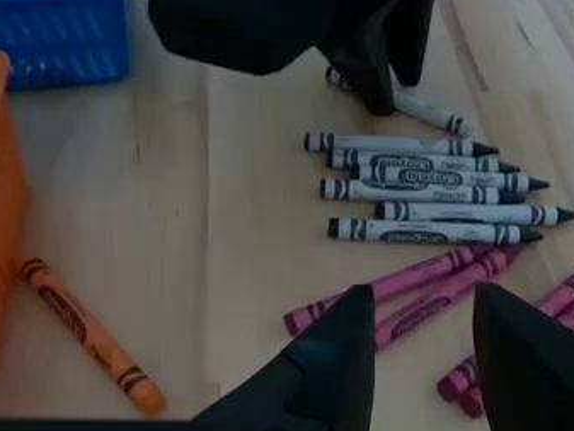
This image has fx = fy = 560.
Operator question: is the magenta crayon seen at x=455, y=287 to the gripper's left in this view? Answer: No
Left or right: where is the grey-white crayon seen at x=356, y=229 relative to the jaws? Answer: Left
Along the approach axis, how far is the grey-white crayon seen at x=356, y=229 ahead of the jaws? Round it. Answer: Approx. 12 cm
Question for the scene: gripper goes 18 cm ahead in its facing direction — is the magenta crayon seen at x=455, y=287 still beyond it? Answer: No
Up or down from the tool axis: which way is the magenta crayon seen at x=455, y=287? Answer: Down
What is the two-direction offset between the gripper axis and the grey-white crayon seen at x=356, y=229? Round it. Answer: Left 2 cm, then down 3 cm
